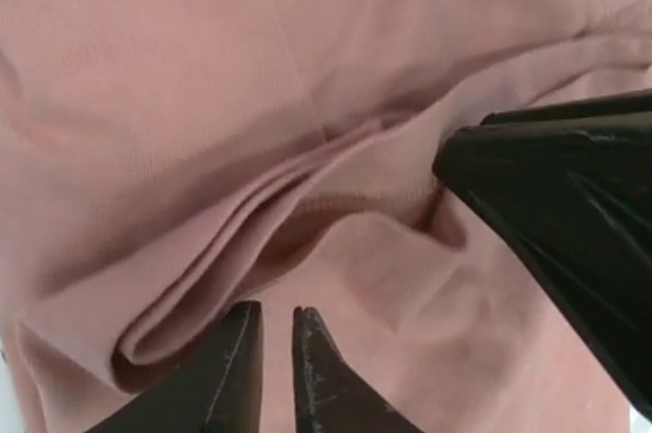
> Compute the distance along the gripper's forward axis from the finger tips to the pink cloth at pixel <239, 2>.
Around 50 mm to go.
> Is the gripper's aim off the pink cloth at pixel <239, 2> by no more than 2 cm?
No.
